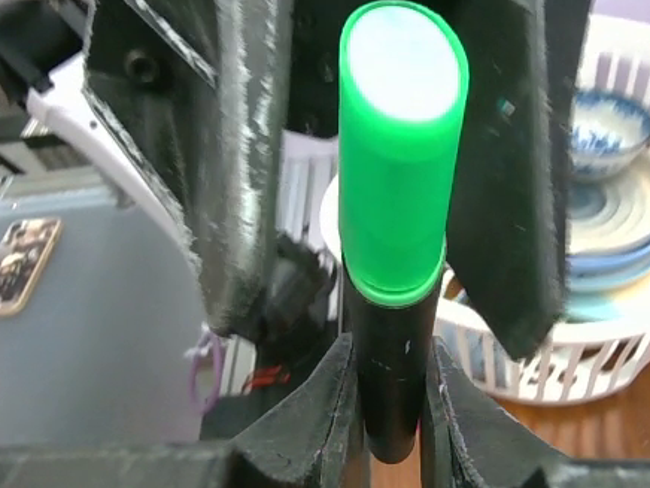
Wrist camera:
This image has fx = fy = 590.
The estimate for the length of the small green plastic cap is 4.2 centimeters.
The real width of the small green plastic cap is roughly 1.4 centimeters.
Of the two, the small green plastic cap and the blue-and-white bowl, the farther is the blue-and-white bowl.
